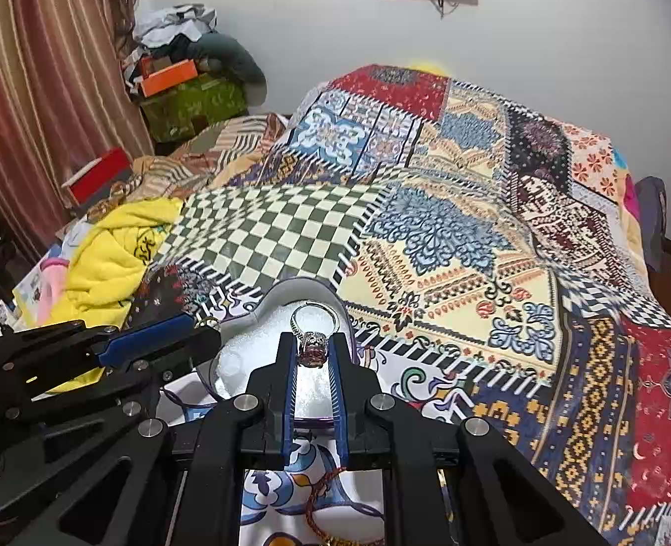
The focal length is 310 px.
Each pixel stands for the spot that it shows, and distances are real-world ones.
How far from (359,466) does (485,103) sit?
0.69 meters

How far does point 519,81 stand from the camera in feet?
3.03

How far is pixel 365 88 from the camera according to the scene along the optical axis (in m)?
0.55

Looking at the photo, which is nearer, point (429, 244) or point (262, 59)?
point (429, 244)

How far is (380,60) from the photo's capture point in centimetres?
113.1

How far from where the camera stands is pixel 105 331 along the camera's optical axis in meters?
0.12

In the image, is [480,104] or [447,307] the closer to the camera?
[447,307]

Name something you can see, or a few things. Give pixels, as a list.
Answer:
- silver ring [315,337]

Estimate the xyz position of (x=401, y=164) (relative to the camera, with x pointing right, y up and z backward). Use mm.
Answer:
(112, 180, -484)

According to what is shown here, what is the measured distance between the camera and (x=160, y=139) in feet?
4.61

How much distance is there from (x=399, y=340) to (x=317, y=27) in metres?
1.49

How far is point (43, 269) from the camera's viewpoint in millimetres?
454

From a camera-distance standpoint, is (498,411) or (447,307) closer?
(498,411)

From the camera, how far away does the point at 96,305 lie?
34.3cm

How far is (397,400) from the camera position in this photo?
80 millimetres

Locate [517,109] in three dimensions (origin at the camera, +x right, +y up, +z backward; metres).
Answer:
(0.421, 0.360, -0.533)

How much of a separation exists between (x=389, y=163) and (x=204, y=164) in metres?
0.64

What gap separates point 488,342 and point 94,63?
199.1cm
